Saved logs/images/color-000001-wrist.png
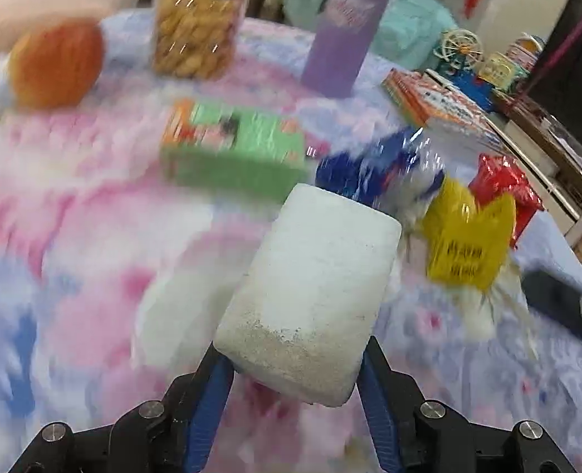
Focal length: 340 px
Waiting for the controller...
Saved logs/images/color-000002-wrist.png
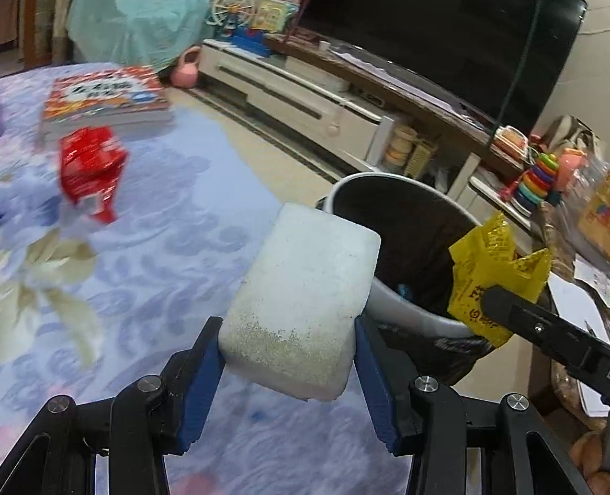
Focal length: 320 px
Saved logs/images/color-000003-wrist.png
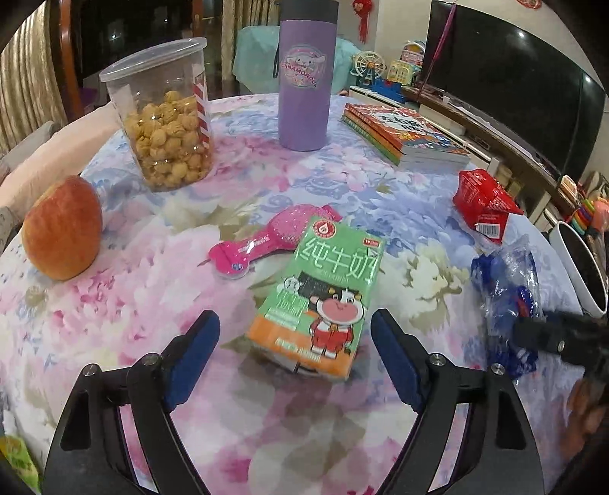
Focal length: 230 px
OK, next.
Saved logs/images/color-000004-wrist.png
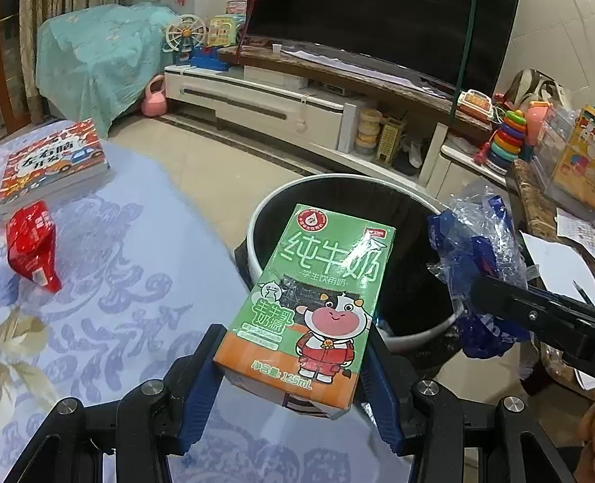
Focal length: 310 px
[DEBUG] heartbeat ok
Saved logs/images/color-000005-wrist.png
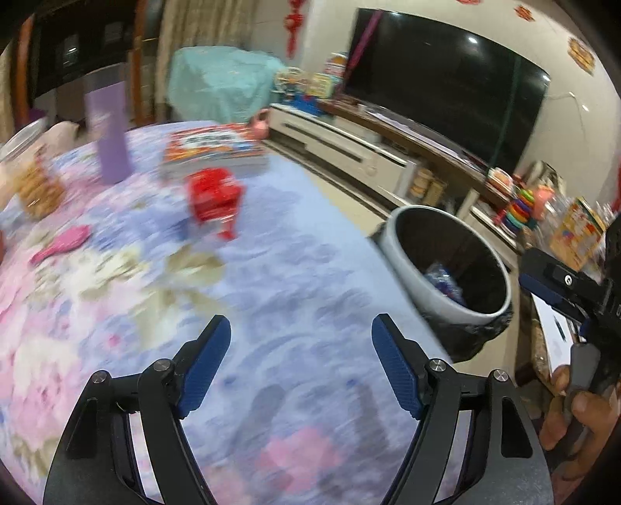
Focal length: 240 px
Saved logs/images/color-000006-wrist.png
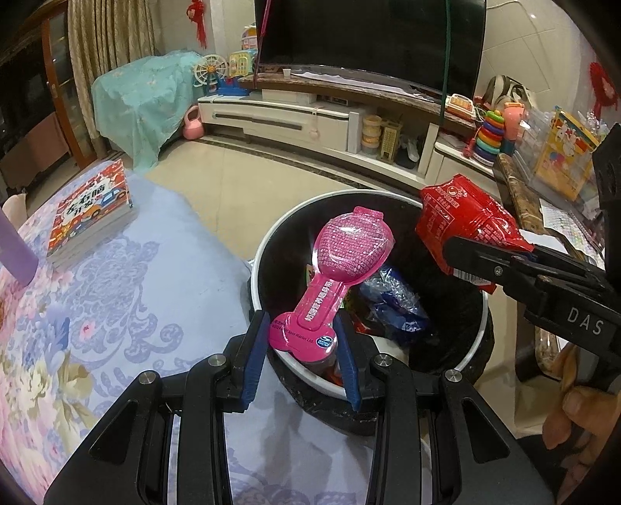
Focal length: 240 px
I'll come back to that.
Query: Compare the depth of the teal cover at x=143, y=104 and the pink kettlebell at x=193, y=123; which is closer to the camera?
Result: The teal cover.
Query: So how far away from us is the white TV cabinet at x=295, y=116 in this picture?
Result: 1085 millimetres.
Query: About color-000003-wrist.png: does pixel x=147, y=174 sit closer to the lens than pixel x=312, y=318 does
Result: No.
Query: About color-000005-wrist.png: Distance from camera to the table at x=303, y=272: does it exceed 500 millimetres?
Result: No.
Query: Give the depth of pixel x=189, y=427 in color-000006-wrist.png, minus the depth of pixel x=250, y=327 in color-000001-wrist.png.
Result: -56 millimetres.
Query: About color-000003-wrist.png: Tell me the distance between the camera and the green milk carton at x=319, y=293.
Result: 113 millimetres.
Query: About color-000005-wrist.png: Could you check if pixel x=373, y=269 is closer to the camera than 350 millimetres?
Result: Yes.
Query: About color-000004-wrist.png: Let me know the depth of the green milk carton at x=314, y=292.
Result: 110 millimetres.
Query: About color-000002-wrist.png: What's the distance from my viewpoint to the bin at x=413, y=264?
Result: 398 millimetres.
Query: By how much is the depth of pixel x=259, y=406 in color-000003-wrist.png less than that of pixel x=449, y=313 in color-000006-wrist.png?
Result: 96 millimetres.
